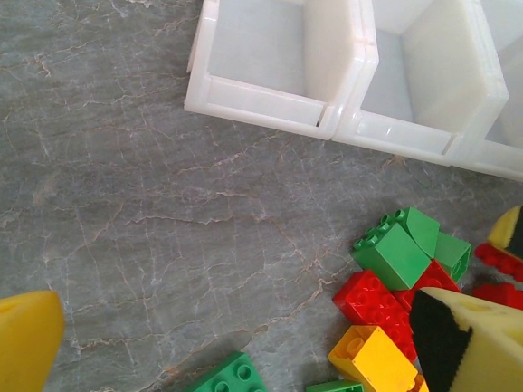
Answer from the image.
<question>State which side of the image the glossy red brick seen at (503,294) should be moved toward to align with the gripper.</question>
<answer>left</answer>
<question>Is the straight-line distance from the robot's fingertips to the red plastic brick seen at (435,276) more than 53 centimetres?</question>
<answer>nope</answer>
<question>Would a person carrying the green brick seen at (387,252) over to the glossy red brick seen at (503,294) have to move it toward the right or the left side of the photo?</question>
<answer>right</answer>
